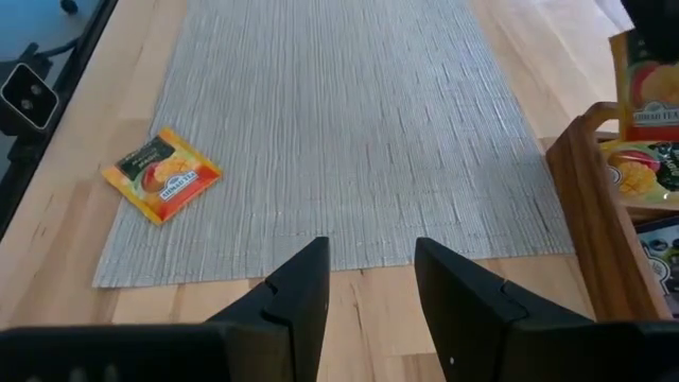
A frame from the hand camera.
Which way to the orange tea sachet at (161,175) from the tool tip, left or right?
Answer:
Left.
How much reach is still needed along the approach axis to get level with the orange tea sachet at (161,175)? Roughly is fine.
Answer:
17 centimetres.
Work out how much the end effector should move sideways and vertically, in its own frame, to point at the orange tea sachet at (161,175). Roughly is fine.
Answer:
16 centimetres to the left, 3 centimetres down.
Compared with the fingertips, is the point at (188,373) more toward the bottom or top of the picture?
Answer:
Bottom.
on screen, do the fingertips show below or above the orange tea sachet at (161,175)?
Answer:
Below.
